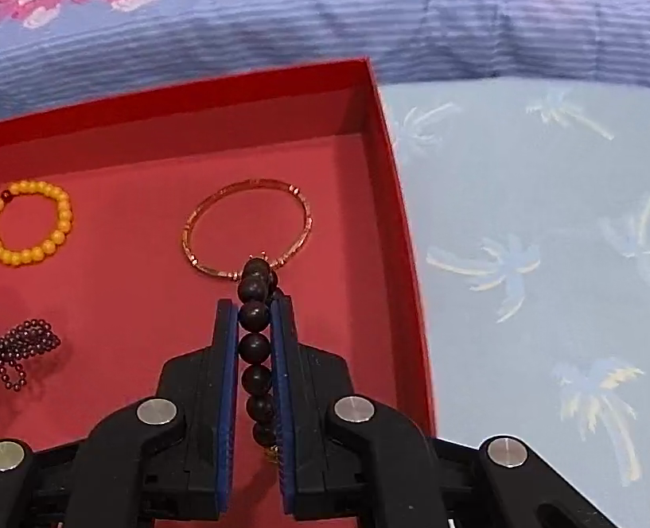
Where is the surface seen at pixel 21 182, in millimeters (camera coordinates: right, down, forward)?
(-182, -45, 254)

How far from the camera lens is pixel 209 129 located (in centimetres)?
24.3

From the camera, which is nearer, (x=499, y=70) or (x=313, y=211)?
(x=313, y=211)

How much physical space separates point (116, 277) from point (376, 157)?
13.5 cm

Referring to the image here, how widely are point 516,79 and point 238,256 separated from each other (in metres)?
0.193

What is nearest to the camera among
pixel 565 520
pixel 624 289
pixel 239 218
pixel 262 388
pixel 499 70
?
pixel 565 520

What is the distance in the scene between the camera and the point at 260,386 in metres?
0.119

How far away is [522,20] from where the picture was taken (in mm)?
265

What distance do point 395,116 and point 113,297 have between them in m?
0.173

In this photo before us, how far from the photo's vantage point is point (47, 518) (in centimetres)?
6.2

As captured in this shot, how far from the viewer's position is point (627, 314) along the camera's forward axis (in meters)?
0.184

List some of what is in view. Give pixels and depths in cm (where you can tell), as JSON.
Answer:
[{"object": "thin rose-gold bangle", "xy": [246, 233]}, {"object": "red tray", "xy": [401, 233], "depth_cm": 16.8}, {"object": "orange bead bracelet", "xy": [26, 220]}]

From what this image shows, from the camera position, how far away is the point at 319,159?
0.809 feet

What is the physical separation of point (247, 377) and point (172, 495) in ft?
0.174

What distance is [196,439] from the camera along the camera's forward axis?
7.7cm

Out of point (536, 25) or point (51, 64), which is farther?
point (51, 64)

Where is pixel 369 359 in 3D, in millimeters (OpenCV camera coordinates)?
(18, 37, 190)

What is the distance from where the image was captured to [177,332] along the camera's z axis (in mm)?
204
